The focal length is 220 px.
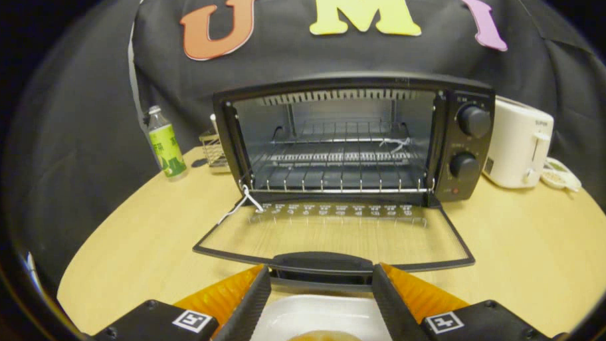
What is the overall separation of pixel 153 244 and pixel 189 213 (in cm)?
9.3

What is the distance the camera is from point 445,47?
0.46 metres

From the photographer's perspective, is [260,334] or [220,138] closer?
[260,334]

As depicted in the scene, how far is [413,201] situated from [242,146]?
0.773 ft

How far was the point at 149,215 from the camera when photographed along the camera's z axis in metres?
0.34

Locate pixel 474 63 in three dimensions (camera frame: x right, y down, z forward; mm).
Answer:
(531, -424, 451)

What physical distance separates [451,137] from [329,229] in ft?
0.63

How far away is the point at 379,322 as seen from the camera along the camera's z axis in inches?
4.97

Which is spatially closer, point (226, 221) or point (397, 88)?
point (397, 88)

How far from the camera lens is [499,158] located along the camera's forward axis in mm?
251

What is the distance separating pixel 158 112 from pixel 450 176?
1.846 ft

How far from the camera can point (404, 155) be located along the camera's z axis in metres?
0.32

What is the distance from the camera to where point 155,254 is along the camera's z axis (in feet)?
0.79

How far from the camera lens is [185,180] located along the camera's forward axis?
0.47 m

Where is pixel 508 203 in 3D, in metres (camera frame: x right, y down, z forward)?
(0.327, 0.051, 0.227)

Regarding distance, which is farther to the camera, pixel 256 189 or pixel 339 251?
pixel 256 189

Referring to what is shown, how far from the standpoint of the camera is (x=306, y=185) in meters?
0.28

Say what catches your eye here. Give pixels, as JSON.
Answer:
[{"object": "table", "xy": [533, 247]}, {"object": "small wire rack", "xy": [214, 150]}]
